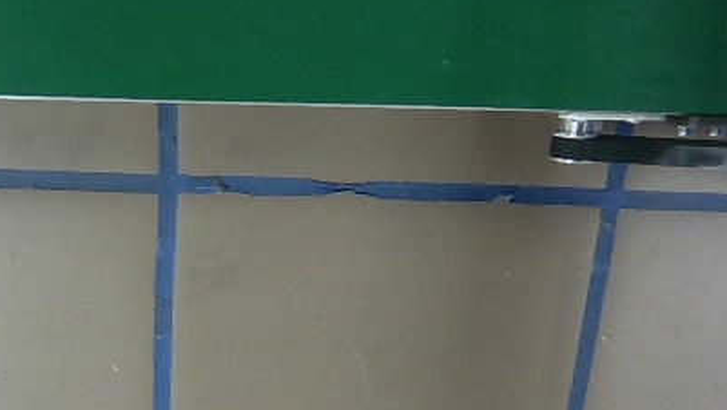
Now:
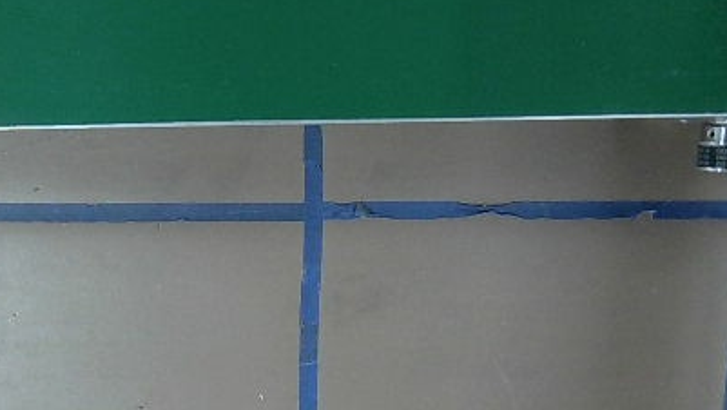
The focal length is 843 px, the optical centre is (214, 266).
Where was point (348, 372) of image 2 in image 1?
[203, 346]
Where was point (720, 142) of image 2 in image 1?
[575, 135]
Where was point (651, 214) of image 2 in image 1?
[508, 199]
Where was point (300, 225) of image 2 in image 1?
[154, 198]
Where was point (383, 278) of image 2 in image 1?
[238, 253]
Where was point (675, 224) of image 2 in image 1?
[531, 208]
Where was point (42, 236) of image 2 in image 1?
out of view
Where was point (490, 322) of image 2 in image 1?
[345, 300]
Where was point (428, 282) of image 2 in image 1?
[284, 258]
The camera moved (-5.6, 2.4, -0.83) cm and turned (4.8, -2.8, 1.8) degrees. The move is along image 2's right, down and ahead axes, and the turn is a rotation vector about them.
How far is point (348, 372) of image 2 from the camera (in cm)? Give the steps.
Match in image 1: (203, 346)
Lens distortion: small
With the camera's turn undone = (203, 346) rotated by (-4.8, 2.8, -1.8) degrees = (248, 418)
Shift in x = 248 - 348 = -100 px
Pixels from centre = 248 - 214 = 34 px
Depth = (focal length · move right - pixels from centre · move ahead) / shift = (843 · (-5.6) - 34 · (-0.83)) / (-100) = (-4720.8 - (-28.22)) / (-100) = -4692.58 / (-100) = 46.9 cm
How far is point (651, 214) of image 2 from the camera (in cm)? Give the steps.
Match in image 1: (508, 199)
Lens distortion: small
With the camera's turn undone = (508, 199) rotated by (-4.8, 2.8, -1.8) degrees = (553, 259)
Shift in x = 553 - 651 = -98 px
Pixels from centre = 553 - 214 = 339 px
Depth = (focal length · move right - pixels from centre · move ahead) / shift = (843 · (-5.6) - 339 · (-0.83)) / (-98) = (-4720.8 - (-281.37)) / (-98) = -4439.43 / (-98) = 45.3 cm
